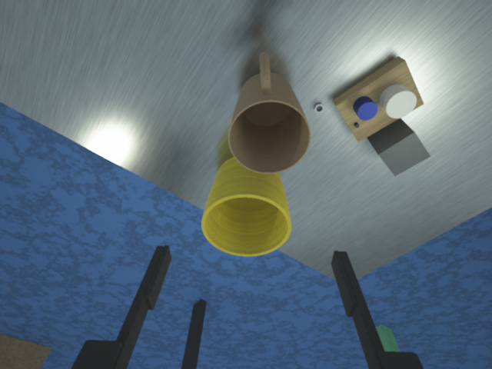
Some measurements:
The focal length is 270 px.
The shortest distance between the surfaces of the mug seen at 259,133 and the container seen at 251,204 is 38 mm.
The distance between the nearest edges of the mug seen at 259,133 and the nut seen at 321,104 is 29 mm.
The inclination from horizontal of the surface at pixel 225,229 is 87 degrees.
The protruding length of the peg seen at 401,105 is 24 mm.
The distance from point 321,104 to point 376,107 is 69 mm.
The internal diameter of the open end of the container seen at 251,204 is 115 mm.
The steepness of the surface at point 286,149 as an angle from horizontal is 88 degrees.
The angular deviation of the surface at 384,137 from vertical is 0 degrees.
